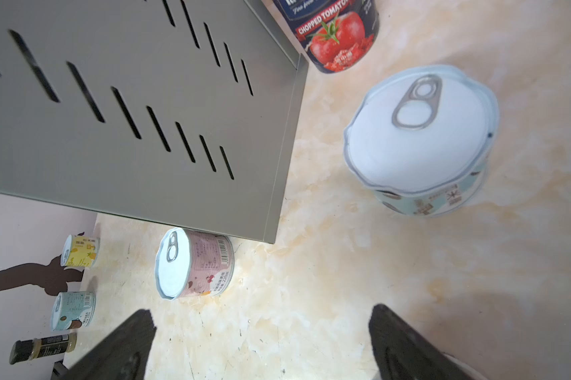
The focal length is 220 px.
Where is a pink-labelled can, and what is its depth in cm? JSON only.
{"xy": [194, 256], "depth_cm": 23.7}
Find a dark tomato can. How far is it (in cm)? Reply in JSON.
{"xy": [335, 27], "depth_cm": 20.0}
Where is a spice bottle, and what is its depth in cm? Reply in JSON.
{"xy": [52, 345], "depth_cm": 51.5}
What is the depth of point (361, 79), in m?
0.226
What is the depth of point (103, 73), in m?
0.124
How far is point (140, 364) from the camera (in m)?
0.085
